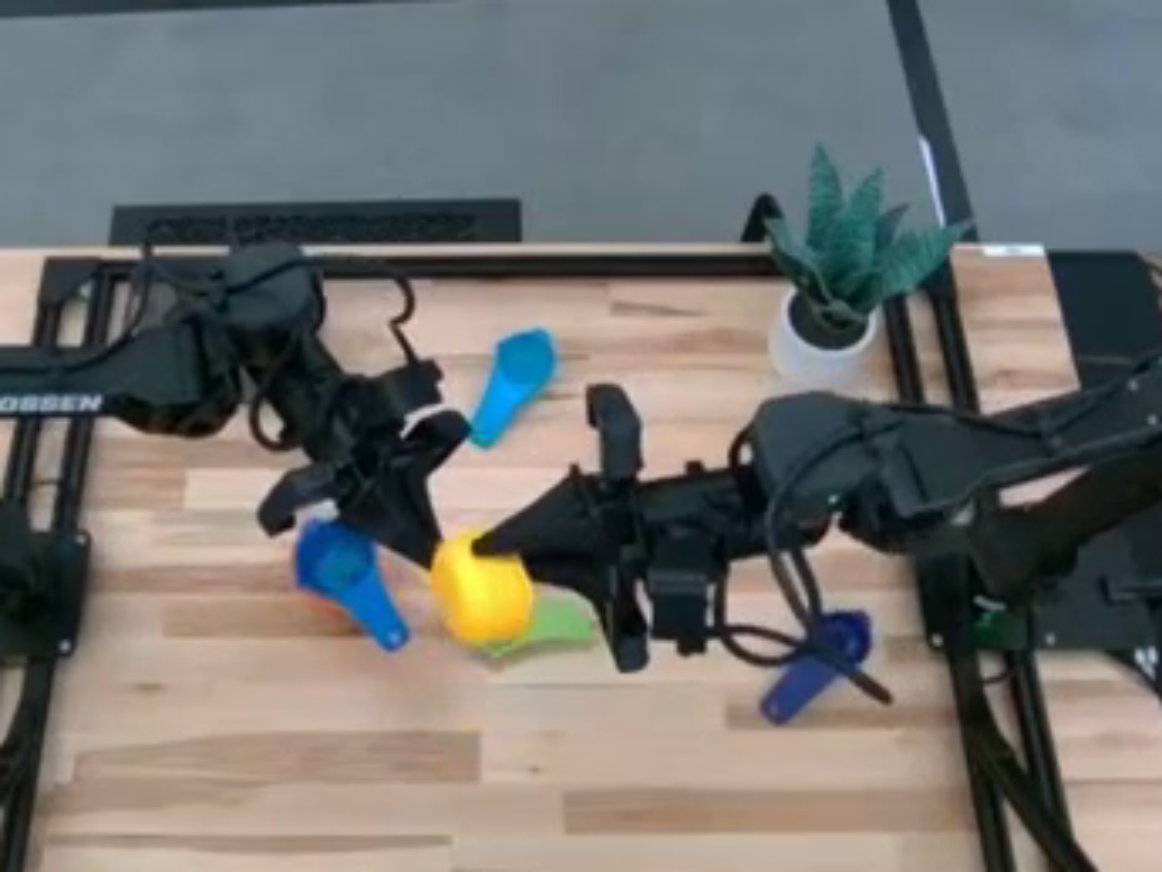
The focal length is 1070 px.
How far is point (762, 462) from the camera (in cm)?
57.3
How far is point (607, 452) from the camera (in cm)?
57.5
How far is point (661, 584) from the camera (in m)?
0.57
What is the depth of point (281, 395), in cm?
74.5
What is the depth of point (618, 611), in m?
0.67
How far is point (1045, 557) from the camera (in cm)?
86.7
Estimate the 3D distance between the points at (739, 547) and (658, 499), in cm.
5.5
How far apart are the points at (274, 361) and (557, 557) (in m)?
0.23
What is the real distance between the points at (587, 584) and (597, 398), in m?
0.11
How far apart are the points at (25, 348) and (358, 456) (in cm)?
23.0
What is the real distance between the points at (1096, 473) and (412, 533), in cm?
50.9
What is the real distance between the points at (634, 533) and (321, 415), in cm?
23.2
